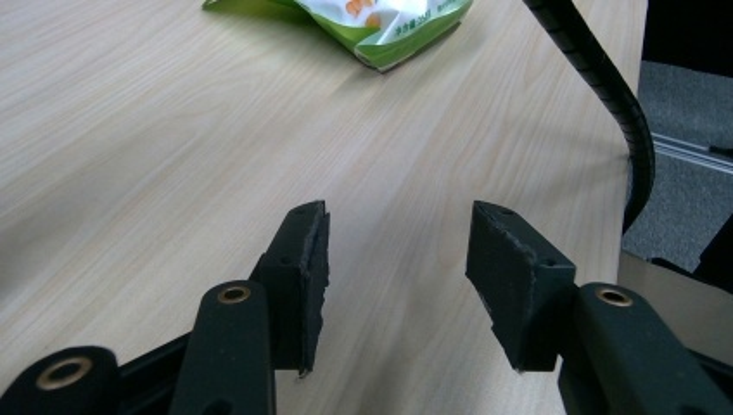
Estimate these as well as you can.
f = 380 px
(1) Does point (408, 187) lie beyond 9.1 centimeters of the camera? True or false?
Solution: True.
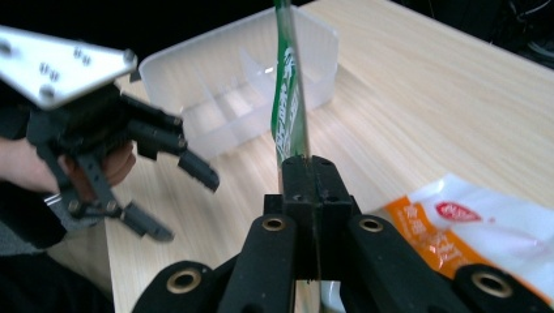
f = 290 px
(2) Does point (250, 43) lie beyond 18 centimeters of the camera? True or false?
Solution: True.
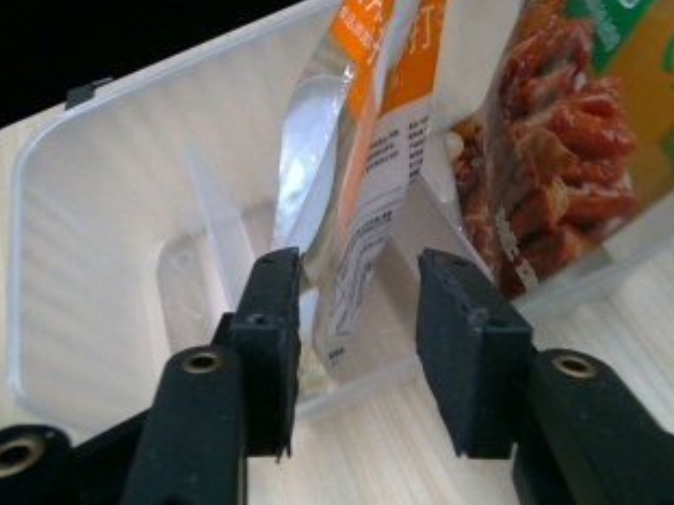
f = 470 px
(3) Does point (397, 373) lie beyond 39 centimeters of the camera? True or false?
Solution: False.
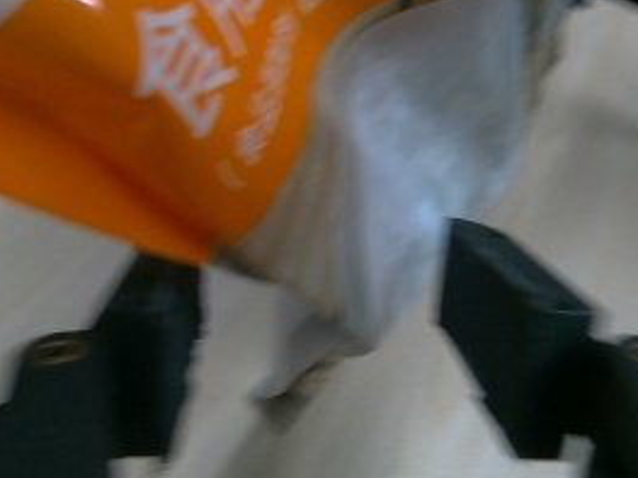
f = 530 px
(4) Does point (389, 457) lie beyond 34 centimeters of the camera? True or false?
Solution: False.
